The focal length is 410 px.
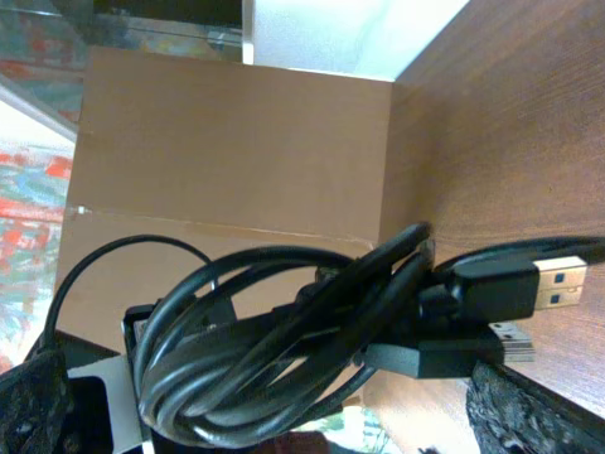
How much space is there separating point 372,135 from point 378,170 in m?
0.09

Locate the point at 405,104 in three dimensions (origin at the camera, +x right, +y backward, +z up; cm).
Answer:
(23.2, -95.5, 28.1)

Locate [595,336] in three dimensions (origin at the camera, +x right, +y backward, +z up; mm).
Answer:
(270, -398, -101)

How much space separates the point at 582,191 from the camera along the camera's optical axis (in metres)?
0.43

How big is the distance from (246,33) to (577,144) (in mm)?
685

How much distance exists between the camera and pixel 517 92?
1.808 ft

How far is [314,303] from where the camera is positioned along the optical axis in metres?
0.12

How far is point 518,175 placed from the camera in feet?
1.74

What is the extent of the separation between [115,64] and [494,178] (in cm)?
86.3

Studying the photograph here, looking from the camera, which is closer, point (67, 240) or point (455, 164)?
point (455, 164)

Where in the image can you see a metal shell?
(545, 284)

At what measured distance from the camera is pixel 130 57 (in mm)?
951

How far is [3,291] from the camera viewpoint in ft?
7.30

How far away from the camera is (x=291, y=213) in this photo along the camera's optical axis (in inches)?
38.73

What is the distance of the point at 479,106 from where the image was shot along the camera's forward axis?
63.7 centimetres

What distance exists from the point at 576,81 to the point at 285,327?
48.3 cm

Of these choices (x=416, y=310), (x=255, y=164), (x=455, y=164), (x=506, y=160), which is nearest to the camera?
(x=416, y=310)

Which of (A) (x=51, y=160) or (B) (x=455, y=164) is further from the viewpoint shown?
(A) (x=51, y=160)
